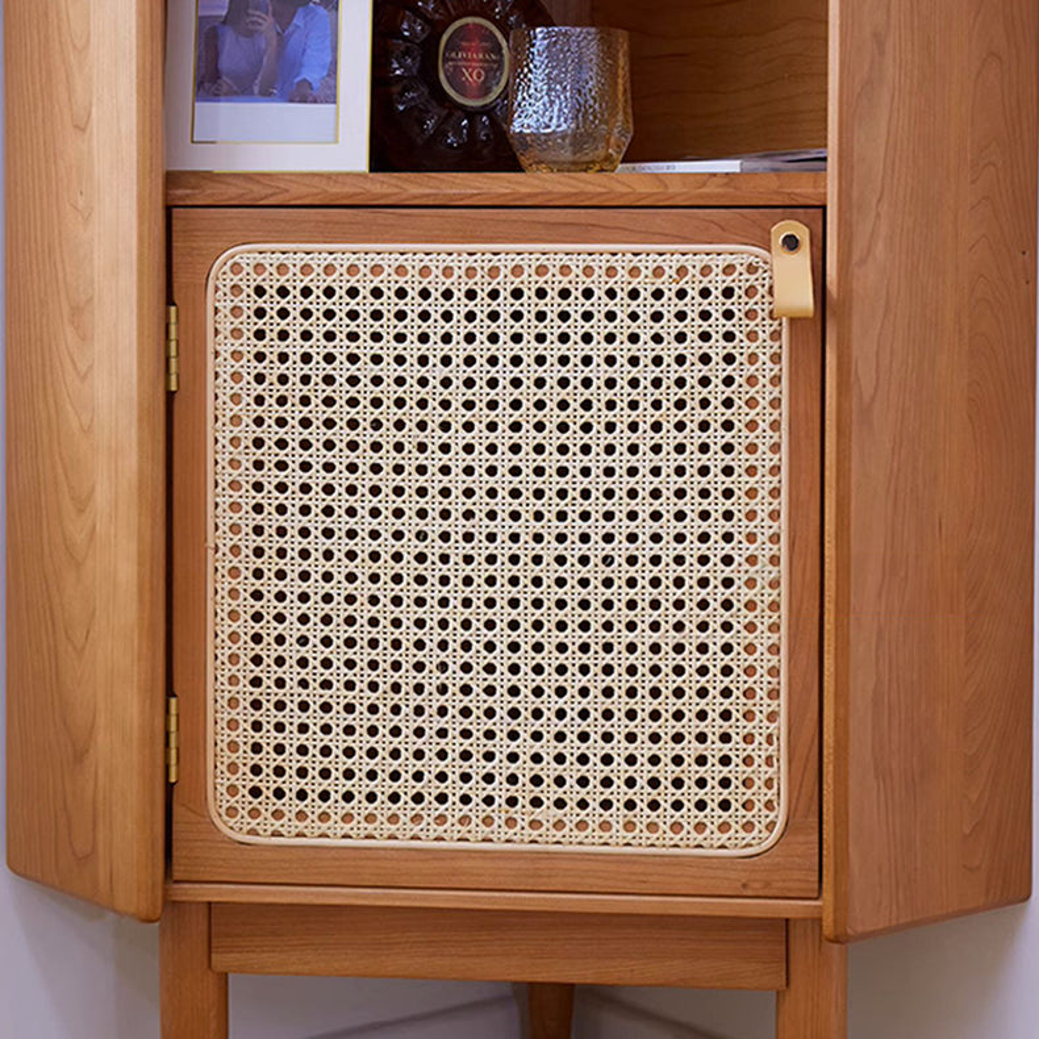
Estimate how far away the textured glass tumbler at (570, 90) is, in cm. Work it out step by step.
Endpoints: (570, 26), (570, 173)
Physical size ≈ 8.7 cm
Size in pixels = 173 - 26 = 147 px
Focal length ≈ 2960 px
Depth = focal length · physical size / size in pixels = 2960 · 8.7 / 147 = 175.2 cm
